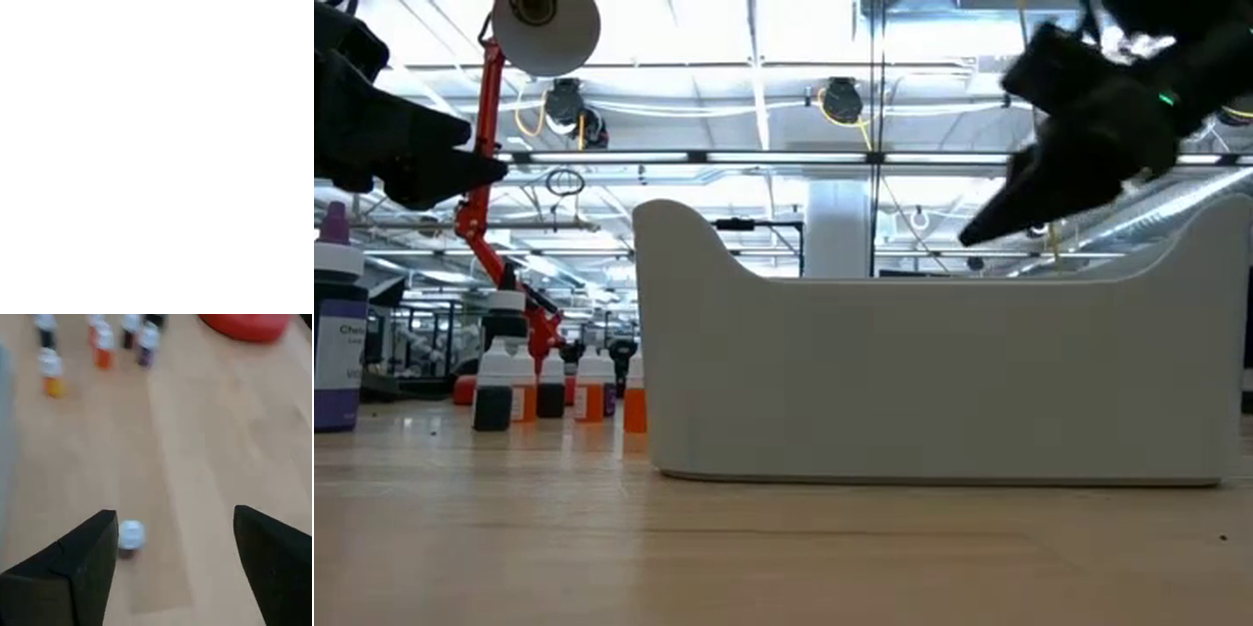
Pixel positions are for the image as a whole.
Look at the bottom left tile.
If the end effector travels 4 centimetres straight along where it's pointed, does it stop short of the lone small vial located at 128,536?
Yes
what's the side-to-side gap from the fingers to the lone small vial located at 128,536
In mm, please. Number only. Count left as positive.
24
